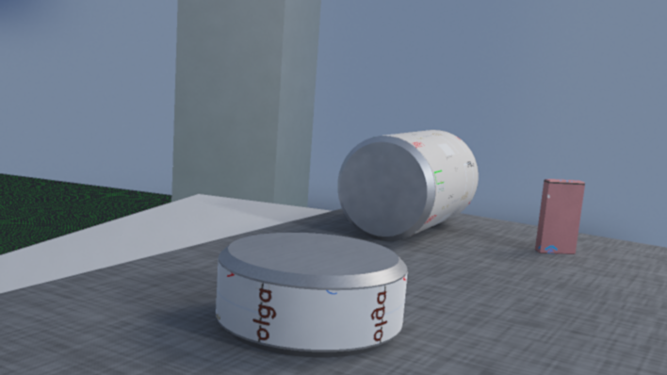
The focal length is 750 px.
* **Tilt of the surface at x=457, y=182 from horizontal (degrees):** 83
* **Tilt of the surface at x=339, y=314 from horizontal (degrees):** 90
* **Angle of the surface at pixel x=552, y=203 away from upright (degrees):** 0
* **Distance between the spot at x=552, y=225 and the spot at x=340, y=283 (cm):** 27.0
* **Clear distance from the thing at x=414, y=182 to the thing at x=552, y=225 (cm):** 6.0
